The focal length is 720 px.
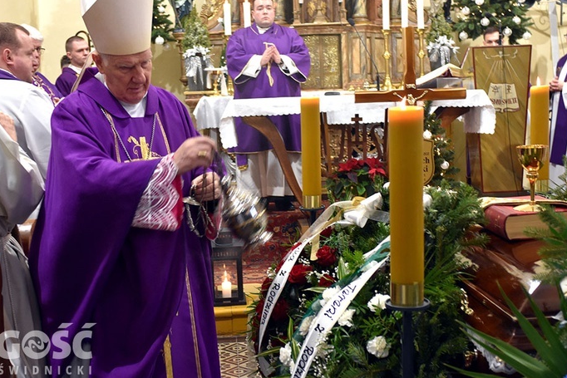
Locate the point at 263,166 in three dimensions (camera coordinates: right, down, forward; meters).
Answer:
(-0.21, -0.24, 7.58)

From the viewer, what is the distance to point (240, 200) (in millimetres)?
2319

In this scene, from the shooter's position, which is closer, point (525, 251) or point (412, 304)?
point (412, 304)

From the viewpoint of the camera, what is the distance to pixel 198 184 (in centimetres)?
237

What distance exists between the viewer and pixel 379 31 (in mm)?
9773

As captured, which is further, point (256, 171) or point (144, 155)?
point (256, 171)

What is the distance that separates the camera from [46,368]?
93.4 inches

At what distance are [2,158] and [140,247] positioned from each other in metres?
0.51

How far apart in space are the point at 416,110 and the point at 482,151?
7.35 m

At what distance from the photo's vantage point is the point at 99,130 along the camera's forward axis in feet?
7.71

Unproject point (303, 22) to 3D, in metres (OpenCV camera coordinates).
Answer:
(0.26, -2.20, 9.57)

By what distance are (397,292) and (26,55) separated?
3.17m

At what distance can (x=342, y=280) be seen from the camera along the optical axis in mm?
1962

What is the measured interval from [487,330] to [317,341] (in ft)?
1.39

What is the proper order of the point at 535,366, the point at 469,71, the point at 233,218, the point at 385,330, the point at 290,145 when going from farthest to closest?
the point at 469,71 → the point at 290,145 → the point at 233,218 → the point at 385,330 → the point at 535,366

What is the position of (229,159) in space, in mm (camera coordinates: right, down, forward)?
(-588, -314, 7800)

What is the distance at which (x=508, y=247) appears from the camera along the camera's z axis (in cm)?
186

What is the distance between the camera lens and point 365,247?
2.20 meters

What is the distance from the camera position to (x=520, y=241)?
6.07 ft

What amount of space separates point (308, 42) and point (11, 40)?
6.03 m

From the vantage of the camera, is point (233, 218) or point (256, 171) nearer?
point (233, 218)

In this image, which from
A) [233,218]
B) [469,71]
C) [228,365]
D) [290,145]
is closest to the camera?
[233,218]

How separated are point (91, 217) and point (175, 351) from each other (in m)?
0.54
